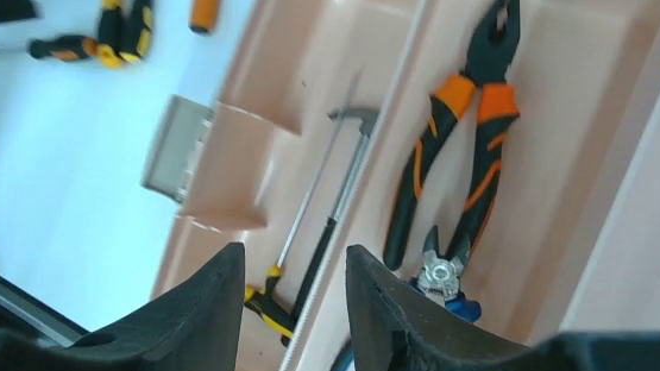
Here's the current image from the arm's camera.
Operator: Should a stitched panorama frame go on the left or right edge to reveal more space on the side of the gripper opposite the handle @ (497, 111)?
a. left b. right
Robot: a
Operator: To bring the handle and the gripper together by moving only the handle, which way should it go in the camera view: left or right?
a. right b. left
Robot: b
